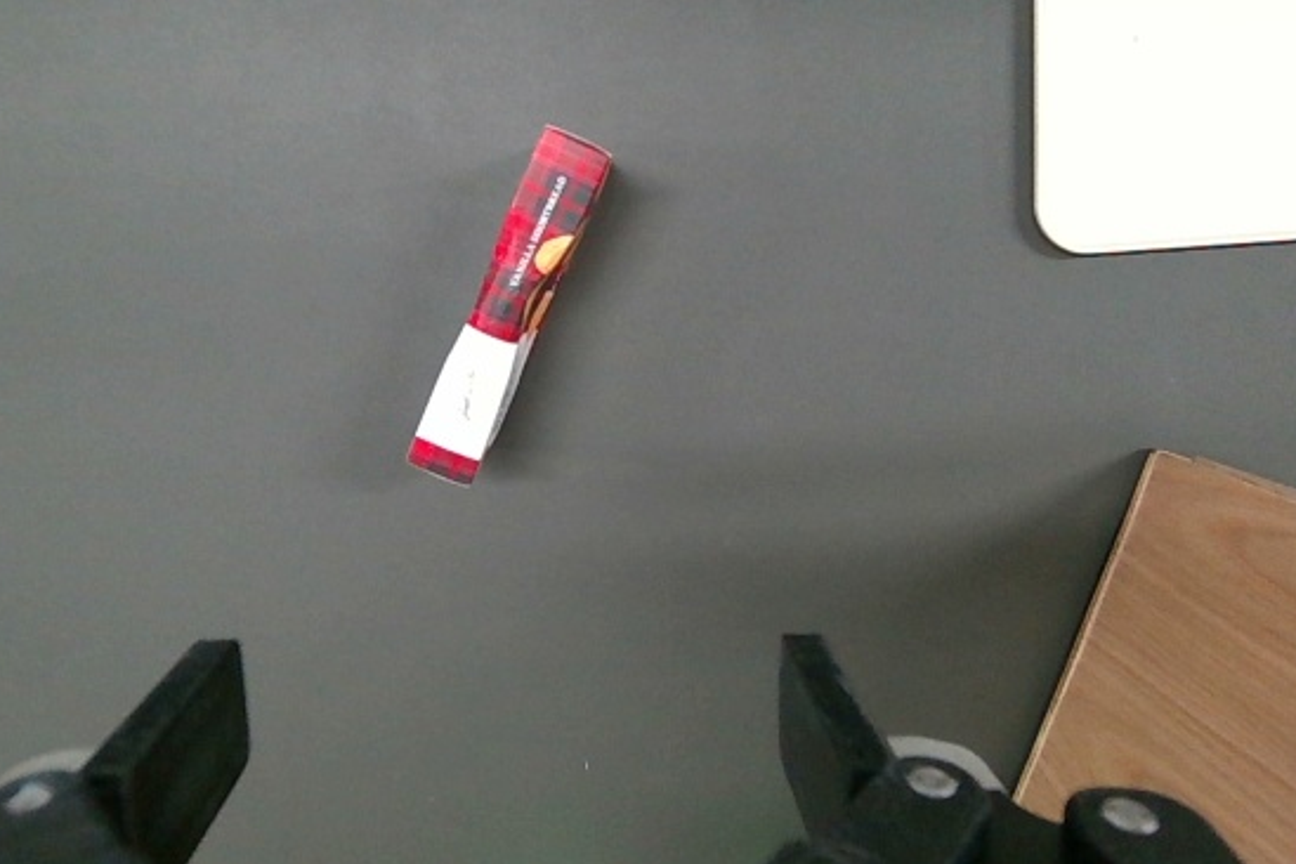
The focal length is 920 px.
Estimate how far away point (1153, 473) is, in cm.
60.9
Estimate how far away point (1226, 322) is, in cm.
60.8
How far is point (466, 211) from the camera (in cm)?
61.1
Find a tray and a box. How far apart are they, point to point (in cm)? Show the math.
Tray: pixel (1181, 31), depth ≈ 58.0 cm
Box: pixel (513, 300), depth ≈ 52.3 cm
Difference in the image plane ≈ 45.7 cm
Depth difference = 58.0 − 52.3 = 5.7 cm
Straight-line distance = √(difference in the image plane² + depth difference²) = √(45.7² + 5.7²) = 46.1 cm
